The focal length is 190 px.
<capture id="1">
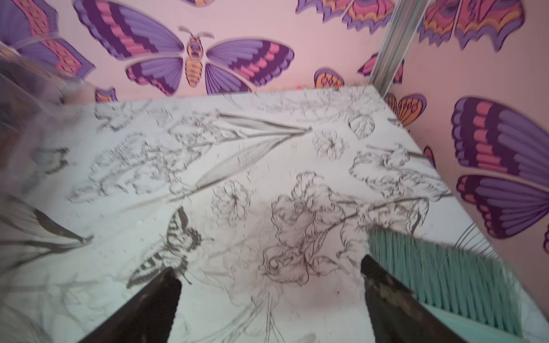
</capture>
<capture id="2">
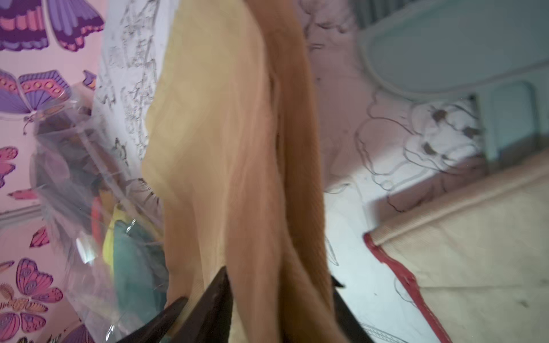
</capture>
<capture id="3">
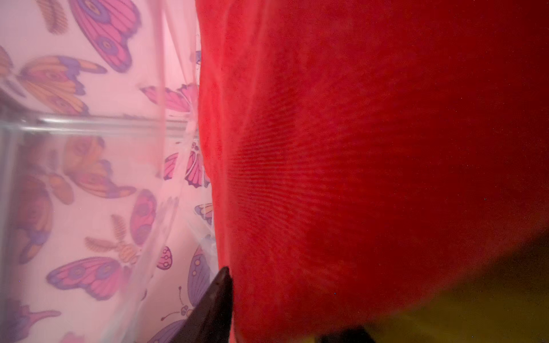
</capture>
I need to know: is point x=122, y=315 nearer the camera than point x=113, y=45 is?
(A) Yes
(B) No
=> (B)
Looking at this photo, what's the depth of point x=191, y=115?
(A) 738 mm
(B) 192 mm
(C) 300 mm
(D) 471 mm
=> (D)
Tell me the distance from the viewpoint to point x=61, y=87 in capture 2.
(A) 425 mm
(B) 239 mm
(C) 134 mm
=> (A)
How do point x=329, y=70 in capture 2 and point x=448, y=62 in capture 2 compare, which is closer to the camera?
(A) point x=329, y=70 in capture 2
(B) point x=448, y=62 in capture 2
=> (B)
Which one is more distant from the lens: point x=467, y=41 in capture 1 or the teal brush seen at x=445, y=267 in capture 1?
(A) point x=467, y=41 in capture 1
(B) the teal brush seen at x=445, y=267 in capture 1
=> (A)
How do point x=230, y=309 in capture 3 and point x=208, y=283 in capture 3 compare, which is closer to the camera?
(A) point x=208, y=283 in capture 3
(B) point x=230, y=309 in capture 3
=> (B)
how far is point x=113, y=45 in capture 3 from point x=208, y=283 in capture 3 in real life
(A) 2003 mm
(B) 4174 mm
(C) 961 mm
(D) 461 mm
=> (D)
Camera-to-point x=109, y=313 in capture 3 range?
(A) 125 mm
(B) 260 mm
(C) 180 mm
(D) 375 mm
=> (D)
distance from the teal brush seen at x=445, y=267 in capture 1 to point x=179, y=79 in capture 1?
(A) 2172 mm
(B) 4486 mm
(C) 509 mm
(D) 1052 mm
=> (C)
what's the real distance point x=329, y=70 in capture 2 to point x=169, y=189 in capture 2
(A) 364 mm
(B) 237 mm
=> (B)
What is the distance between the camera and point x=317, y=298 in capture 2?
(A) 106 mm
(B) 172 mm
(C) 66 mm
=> (C)
